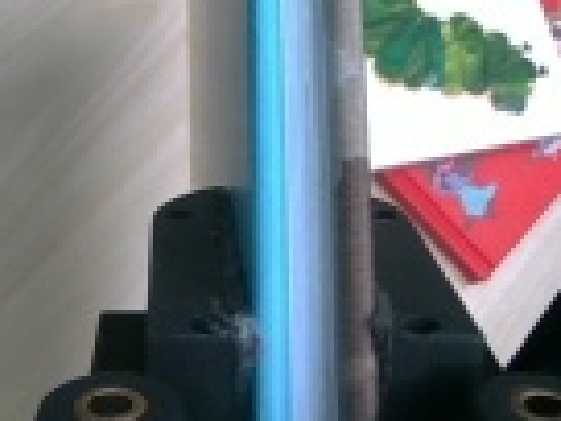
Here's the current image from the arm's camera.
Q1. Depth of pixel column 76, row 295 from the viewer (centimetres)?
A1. Maybe 37.1 cm.

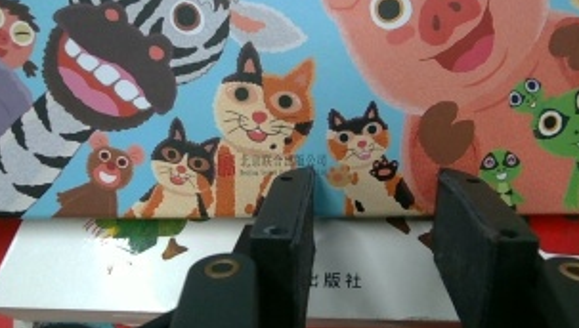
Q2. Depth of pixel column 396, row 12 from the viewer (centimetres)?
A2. Maybe 8.8 cm.

